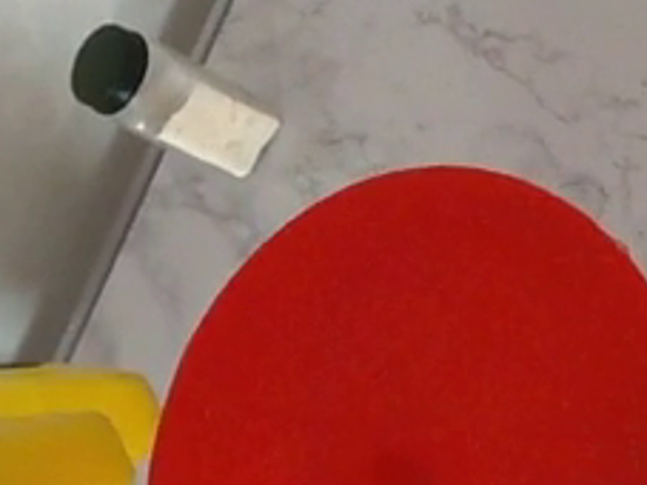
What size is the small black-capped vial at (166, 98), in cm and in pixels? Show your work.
True size ~ 11.0 cm
Edges: (77, 51), (263, 150)
Size in pixels = sqrt((263 - 77)**2 + (150 - 51)**2) = 211 px
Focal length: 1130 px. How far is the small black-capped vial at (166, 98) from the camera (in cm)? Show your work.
Depth = focal length * true size / size in pixels = 1130 * 11.0 / 211 = 58.9 cm
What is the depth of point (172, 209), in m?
0.65
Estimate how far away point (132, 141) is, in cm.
72.6
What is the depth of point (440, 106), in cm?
54.3
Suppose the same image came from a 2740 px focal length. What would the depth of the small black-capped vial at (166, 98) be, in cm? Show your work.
Depth = focal length * true size / size in pixels = 2740 * 11.0 / 211 = 142.8 cm
